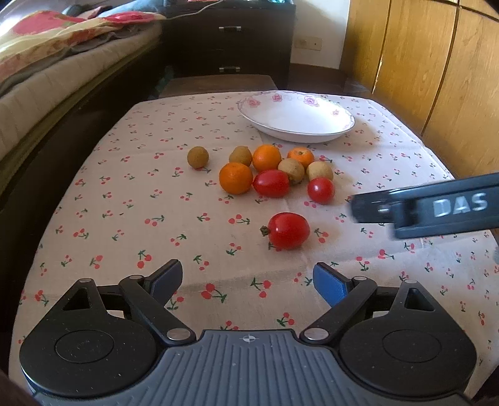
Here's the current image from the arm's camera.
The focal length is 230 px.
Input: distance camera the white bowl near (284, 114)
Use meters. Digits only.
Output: 0.381
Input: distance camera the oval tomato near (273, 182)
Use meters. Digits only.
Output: 0.233
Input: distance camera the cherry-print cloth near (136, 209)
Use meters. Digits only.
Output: 0.222
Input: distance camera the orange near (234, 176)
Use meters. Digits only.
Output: 0.231
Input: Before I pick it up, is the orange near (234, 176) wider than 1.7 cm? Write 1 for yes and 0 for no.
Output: 1
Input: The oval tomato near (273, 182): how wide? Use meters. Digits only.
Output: 0.038
